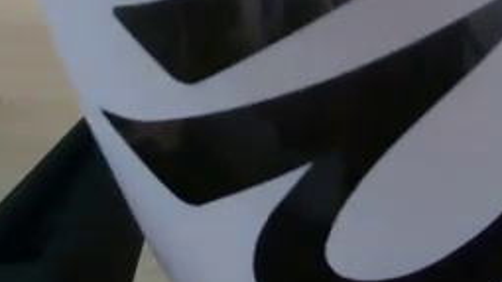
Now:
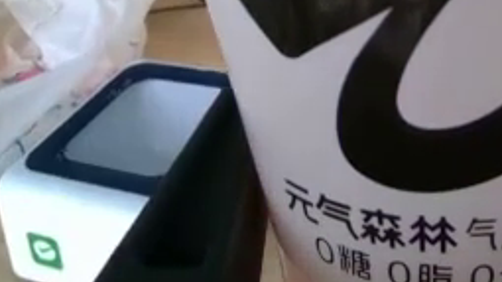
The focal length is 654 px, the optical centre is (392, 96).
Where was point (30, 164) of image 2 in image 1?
out of view
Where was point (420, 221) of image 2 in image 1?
moved
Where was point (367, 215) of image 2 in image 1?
moved
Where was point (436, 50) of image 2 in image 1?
moved
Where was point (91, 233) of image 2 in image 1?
out of view
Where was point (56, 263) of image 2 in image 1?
out of view
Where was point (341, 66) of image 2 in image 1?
moved
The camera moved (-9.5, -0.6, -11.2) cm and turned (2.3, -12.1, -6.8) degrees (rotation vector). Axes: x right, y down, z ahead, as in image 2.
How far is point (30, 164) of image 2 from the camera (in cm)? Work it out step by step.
In image 1: out of view, so can't triangulate
Estimated depth ≈ 30.1 cm
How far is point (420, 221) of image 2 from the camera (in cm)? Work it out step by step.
In image 1: it moved, so can't triangulate
Estimated depth ≈ 8.2 cm
